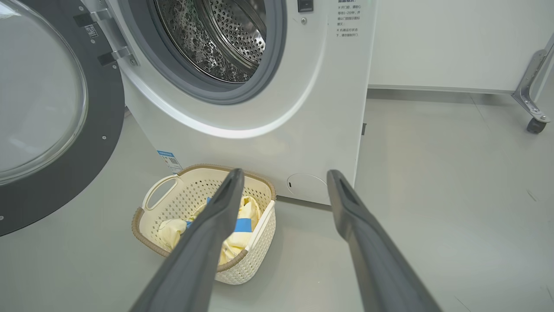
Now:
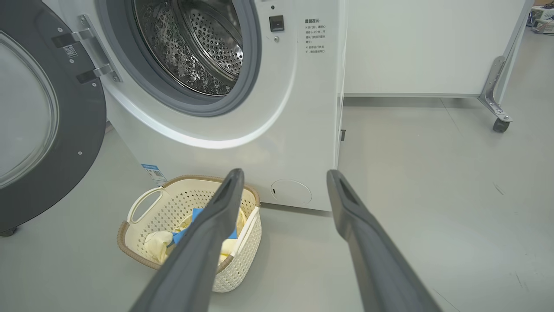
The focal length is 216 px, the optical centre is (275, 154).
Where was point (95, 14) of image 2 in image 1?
out of view
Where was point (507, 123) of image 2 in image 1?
[543, 123]
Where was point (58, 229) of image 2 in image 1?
[76, 210]
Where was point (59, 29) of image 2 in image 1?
[81, 8]
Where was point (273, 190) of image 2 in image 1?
[289, 184]
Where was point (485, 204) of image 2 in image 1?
[516, 210]
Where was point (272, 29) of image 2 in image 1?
[300, 10]
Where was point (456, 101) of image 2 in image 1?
[487, 97]
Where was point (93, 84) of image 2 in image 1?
[114, 66]
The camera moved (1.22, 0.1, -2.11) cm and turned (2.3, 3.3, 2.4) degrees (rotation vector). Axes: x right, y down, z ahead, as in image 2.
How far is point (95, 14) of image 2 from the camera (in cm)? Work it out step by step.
Same point in image 1: out of view, so can't triangulate
Depth ≈ 37.7 cm
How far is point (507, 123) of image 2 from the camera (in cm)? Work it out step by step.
Same point in image 1: (543, 123)
Lens distortion: too large to triangulate
Depth ≈ 70.5 cm
